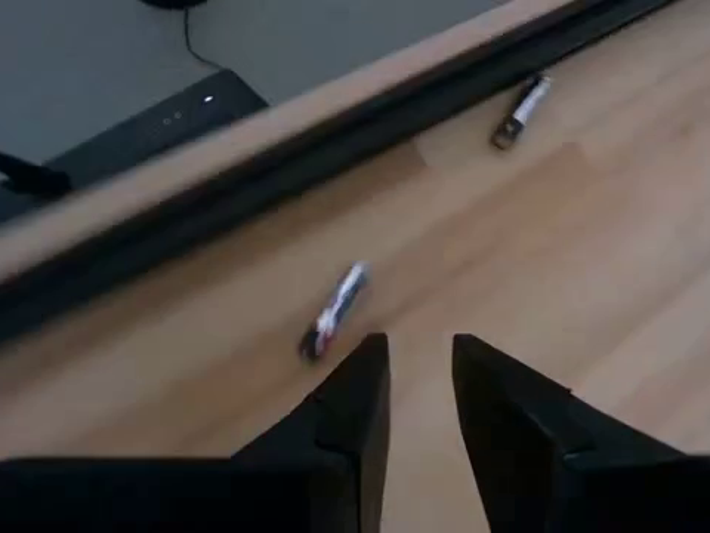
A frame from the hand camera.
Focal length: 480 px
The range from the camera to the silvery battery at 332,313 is 19.8 cm.
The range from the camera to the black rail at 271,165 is 18.9 cm.
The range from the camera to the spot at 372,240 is 20.8 cm.
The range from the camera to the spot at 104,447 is 17.9 cm.
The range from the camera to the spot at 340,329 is 19.9 cm.
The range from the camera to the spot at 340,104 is 20.0 cm.
